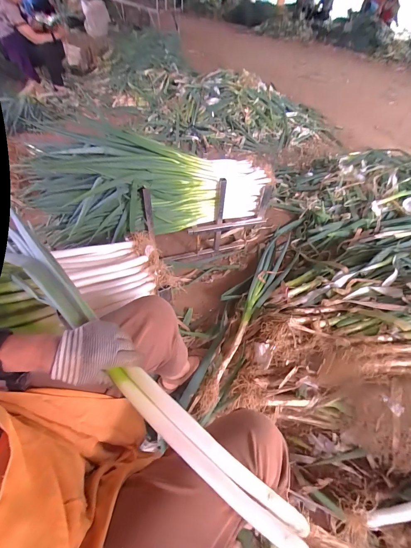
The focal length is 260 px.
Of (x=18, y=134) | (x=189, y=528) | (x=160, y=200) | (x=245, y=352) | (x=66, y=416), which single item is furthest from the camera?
(x=18, y=134)

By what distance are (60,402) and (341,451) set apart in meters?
0.759

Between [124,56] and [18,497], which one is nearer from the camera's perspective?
[18,497]

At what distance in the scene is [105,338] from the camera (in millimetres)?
386

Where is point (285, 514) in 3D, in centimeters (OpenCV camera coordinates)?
(9.9, 30.0, 32.1)

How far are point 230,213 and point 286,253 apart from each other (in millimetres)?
359

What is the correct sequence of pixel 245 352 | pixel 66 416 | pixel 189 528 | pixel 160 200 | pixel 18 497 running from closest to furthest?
pixel 18 497 → pixel 189 528 → pixel 66 416 → pixel 245 352 → pixel 160 200

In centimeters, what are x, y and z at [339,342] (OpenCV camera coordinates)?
(41.5, 21.2, 79.7)

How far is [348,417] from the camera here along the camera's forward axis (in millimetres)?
726

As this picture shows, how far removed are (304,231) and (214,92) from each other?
130.7 centimetres

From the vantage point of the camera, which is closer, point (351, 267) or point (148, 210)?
point (148, 210)

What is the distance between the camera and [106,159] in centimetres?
81.9

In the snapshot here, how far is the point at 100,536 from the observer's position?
0.985ft

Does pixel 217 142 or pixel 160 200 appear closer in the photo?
pixel 160 200

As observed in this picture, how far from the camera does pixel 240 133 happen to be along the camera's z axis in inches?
80.83

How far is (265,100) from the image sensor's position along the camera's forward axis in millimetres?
2006

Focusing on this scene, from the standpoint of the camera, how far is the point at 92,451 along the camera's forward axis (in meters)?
0.398

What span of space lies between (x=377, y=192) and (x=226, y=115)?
1243 millimetres

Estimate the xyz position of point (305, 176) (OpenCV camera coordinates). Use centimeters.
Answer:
(62.8, -61.2, 161.4)

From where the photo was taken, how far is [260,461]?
0.353 metres

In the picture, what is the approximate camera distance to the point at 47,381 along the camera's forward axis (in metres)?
0.398

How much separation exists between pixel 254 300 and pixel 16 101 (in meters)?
1.930

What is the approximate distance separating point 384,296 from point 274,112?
5.861 ft
